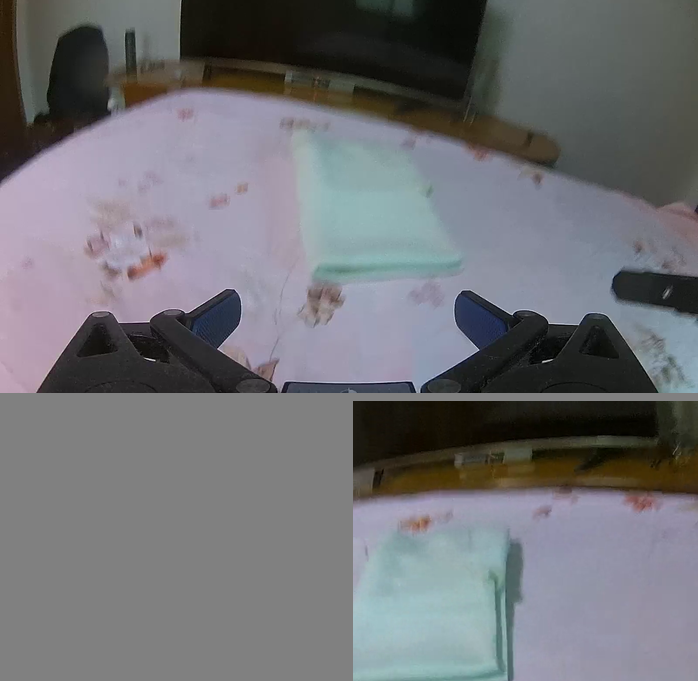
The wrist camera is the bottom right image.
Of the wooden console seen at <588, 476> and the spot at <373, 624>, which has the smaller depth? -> the spot at <373, 624>
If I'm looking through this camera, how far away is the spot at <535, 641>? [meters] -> about 0.335 meters
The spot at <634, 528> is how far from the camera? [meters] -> about 0.506 meters
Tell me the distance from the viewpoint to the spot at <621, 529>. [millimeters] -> about 506 millimeters
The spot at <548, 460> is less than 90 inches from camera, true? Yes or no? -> yes
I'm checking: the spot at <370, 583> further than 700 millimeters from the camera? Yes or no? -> no
